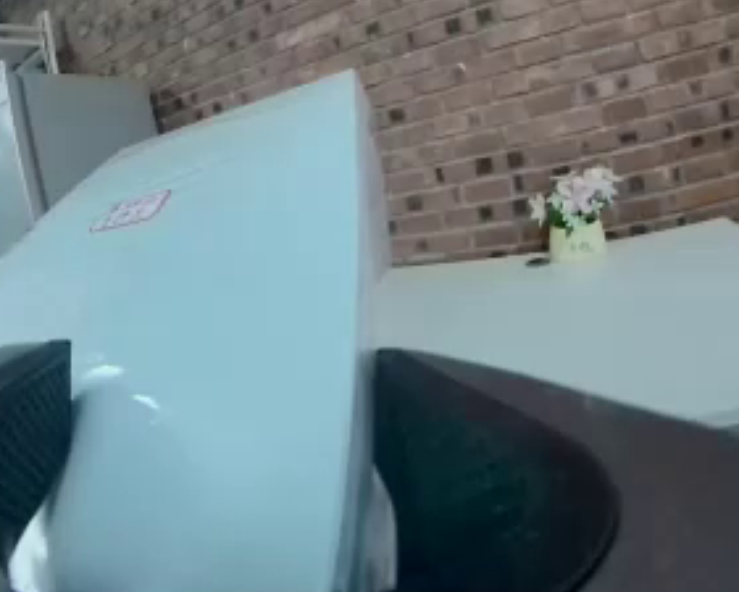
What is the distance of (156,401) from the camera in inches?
3.41

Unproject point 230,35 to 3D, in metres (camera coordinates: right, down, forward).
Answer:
(-0.381, -0.775, 0.971)

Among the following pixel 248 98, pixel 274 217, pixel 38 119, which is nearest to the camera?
pixel 274 217

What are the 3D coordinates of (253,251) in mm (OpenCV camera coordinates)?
(-32, -12, 111)

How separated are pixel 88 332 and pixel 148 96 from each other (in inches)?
51.95

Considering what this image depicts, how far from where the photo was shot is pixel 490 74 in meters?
0.894

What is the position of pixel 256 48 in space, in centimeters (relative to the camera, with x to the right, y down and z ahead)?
(-29.4, -71.0, 97.4)

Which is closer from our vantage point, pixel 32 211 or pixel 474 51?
pixel 32 211

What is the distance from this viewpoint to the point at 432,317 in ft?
2.804

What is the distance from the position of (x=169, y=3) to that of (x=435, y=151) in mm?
999

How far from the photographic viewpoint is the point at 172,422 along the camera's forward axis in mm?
82

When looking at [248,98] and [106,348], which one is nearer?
[106,348]

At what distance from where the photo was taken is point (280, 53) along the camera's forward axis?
970mm

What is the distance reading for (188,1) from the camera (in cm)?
94.2

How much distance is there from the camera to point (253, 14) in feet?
3.044

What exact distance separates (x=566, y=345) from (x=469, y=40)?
69.8 cm

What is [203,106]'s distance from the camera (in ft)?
3.582

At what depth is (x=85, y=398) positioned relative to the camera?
0.089 meters

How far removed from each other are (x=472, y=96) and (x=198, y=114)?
0.836 meters

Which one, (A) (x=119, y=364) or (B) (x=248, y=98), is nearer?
(A) (x=119, y=364)

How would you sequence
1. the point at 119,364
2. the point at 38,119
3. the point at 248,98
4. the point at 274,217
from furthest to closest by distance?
1. the point at 248,98
2. the point at 38,119
3. the point at 274,217
4. the point at 119,364

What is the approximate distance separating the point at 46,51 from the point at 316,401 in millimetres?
1885

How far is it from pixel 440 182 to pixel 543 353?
53.0cm
